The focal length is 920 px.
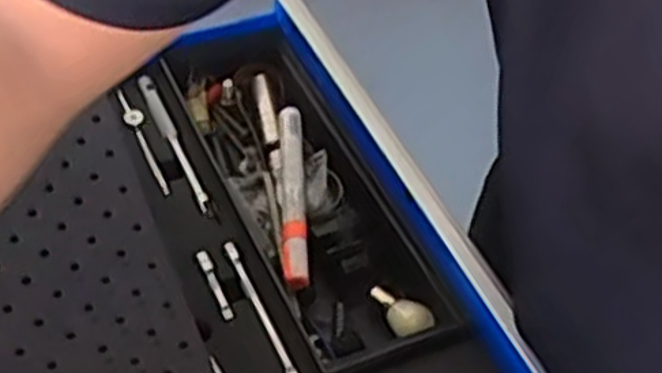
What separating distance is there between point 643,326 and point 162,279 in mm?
210

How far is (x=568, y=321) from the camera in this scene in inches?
15.80

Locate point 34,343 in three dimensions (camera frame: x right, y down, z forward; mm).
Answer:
(-130, 69, 398)

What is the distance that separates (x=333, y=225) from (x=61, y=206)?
19.9cm

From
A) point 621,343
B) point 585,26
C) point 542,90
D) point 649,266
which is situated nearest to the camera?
point 585,26

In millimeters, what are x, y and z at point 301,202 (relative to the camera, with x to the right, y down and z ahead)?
(-19, 10, 580)

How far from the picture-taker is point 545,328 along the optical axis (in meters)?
0.421

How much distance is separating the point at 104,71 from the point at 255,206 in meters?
0.283

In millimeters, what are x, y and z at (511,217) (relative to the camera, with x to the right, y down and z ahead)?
(74, 13, 384)

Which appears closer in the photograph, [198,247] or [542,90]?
[542,90]

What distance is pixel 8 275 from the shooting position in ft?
1.364

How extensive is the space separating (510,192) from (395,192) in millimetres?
219

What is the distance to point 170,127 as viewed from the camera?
61.2 centimetres

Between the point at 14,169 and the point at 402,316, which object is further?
the point at 402,316

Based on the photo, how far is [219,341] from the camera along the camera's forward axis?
0.509 metres

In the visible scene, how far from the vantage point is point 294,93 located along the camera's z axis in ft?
2.239

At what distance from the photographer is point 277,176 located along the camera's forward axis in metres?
0.614

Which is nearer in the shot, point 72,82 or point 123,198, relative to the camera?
point 72,82

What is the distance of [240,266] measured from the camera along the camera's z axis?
1.787ft

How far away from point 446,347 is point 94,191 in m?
0.211

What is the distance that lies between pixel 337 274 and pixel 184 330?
0.555ft

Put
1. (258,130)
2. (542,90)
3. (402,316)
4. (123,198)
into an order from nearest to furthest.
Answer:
(542,90) → (123,198) → (402,316) → (258,130)

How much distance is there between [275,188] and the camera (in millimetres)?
612
